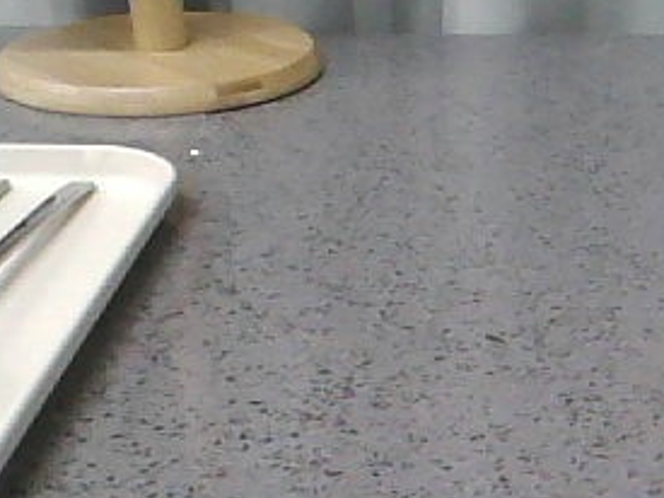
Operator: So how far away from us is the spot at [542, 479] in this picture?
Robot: ~268 mm
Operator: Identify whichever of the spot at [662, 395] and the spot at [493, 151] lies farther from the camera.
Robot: The spot at [493, 151]
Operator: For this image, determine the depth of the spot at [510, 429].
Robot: ~288 mm
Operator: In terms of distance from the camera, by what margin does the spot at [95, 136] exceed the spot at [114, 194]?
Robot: ~70 mm
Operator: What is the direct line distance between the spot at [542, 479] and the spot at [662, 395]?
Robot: ~50 mm
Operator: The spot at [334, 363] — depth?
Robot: ~323 mm
